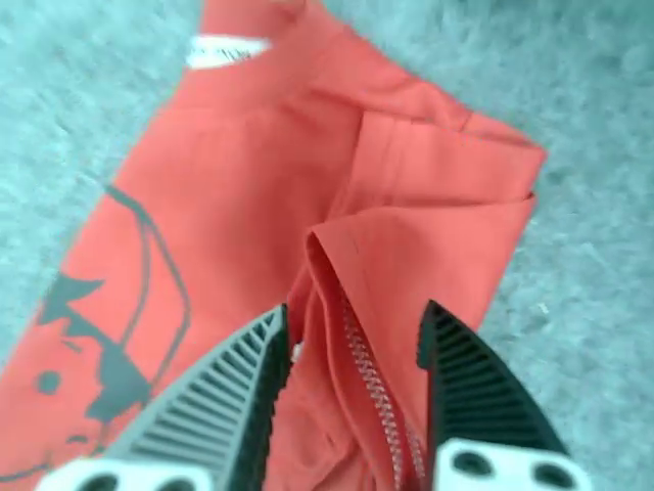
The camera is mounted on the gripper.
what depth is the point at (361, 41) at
18.2 cm
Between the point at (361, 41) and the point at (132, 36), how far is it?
10.5 cm
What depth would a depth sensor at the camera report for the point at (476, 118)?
17.4 cm
